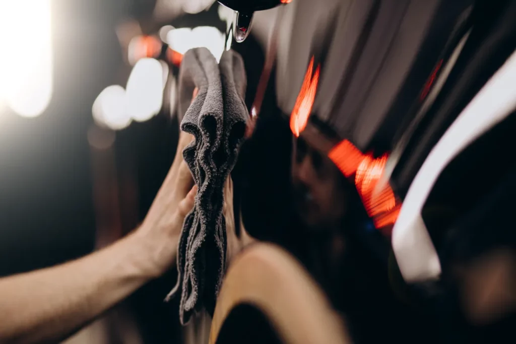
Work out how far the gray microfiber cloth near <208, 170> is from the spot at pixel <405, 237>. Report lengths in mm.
174 millimeters
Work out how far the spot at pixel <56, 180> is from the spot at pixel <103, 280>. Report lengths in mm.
126 millimeters
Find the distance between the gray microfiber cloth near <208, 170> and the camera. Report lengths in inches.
12.9 inches
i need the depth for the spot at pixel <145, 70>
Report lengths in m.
0.427 meters
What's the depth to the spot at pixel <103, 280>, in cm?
42.7 centimeters
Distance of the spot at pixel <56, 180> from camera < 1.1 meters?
yes
